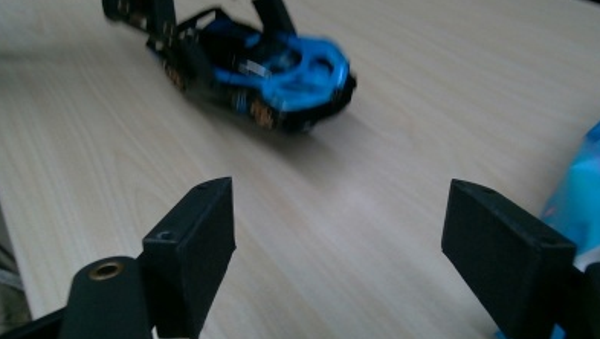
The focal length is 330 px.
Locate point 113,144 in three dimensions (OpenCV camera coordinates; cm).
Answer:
(-13.1, -1.8, 23.4)

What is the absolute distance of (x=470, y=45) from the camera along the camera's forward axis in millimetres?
325

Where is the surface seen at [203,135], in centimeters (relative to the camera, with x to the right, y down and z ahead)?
(-6.9, -2.5, 24.1)

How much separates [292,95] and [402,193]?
0.300ft

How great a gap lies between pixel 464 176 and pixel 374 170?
0.059 metres

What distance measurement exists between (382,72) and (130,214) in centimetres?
22.8

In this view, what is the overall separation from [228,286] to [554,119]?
268 millimetres

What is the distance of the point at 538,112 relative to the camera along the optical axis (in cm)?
25.9

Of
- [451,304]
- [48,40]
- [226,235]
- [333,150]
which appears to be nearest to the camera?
[226,235]

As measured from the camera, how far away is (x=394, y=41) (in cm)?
32.7

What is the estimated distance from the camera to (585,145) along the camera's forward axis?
0.177 m

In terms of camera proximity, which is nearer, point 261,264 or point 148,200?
point 261,264

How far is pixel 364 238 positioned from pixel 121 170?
162mm

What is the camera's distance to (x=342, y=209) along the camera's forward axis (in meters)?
0.199

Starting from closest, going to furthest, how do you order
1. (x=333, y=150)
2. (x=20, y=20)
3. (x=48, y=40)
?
(x=333, y=150) < (x=48, y=40) < (x=20, y=20)

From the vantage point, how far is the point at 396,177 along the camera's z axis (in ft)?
0.705

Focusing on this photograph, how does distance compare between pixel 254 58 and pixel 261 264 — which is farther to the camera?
pixel 254 58

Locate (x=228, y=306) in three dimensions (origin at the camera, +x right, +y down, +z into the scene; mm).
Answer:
(-35, 67, 162)

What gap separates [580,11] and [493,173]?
312mm

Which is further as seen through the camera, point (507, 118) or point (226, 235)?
point (507, 118)

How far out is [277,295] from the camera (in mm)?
165

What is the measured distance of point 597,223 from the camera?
12.7 centimetres

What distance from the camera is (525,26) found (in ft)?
1.152
